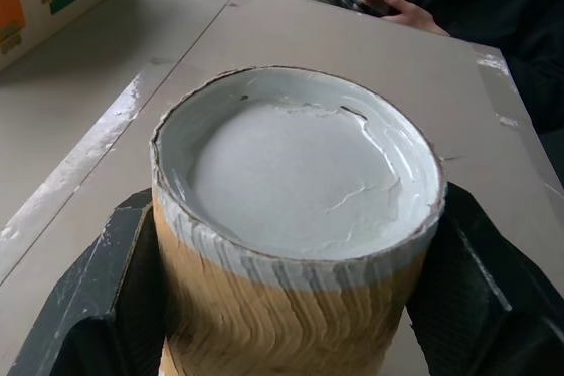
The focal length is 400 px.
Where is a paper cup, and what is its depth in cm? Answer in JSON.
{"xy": [299, 189], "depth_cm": 7.0}
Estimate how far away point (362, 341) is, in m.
0.066
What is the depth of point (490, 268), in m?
0.060
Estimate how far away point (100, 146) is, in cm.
30.7
